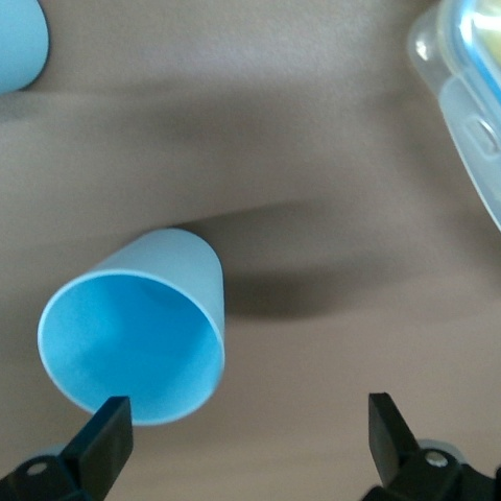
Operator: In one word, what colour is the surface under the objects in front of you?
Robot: Beige
Operator: How much must you move, and which ways, to put your fingers on the sky-blue cup at pixel column 140, row 334?
Robot: 0.064 m to the left, 0.008 m up and 0.060 m forward.
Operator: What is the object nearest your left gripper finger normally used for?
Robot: It is a cup, normally used for holding drinks.
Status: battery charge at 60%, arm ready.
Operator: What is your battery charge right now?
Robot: It's at 60%.
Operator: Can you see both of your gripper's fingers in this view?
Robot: Yes, both of my gripper's fingers are visible along the bottom edge.
